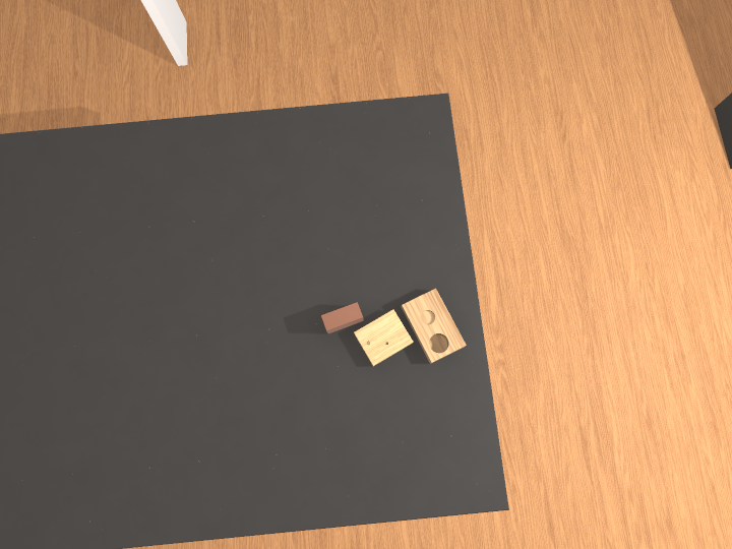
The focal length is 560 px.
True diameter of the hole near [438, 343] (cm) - 3cm
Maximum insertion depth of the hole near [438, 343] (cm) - 2cm
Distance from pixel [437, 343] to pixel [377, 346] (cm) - 11cm
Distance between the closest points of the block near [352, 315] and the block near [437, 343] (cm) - 7cm
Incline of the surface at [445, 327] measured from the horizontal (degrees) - 1 deg
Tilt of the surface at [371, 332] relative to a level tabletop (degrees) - 0 deg
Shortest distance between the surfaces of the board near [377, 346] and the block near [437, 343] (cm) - 1cm
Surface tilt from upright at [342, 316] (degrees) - 90 deg
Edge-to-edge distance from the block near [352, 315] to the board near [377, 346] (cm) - 1cm
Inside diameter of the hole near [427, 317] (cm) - 3cm
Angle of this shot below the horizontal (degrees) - 76 deg
